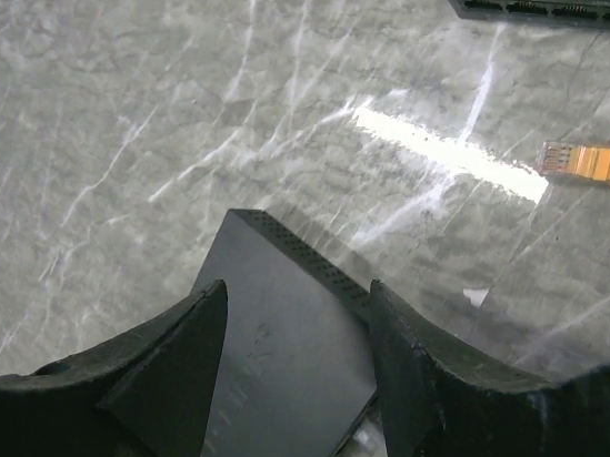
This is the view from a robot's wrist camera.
Can you tell me whether the spot at pixel (440, 102) or the spot at pixel (7, 334) is closer to the camera?
=> spot at pixel (440, 102)
does the camera sit more than 0.08 m from the spot at pixel (390, 200)
Write 1 for yes and 0 for no.
=> 1
Looking at this photo, would you say the spot at pixel (299, 235) is nearer to the camera than the spot at pixel (486, 241)? Write 1 for yes and 0 for no.
=> 0
Guess how far the spot at pixel (607, 233) is from the lens. Measure in m. Number only.
=> 0.14
I want to know how far the spot at pixel (486, 241) is from the spot at pixel (299, 235). Measure in m. Number only.
=> 0.08
How much is the distance from the spot at pixel (440, 102) to the spot at pixel (377, 28) (m)? Number only.
=> 0.04
how far away is the spot at pixel (377, 28) from the camera in this shot
Measure in m. Number only.
=> 0.19
